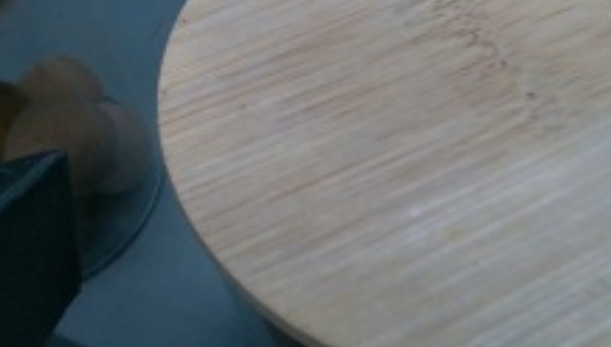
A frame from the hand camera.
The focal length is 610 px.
Depth-wise, of point 212,114 and point 190,260, the nearer is point 212,114.
The round wooden lid near 482,125 lies at roughly 6.3 centimeters from the camera.
The estimated depth of point 229,94 from the camera is 6.6 centimeters.
Looking through the camera, point 232,229 is about 5.9 centimeters away.
Taking depth into account, the round wooden lid near 482,125 and point 232,229 are 2.7 centimeters apart.
Measured in 3D, the distance from point 190,260 to point 212,114 is 8.8 centimeters.
The image puts point 415,286 at a depth of 5.5 centimeters.
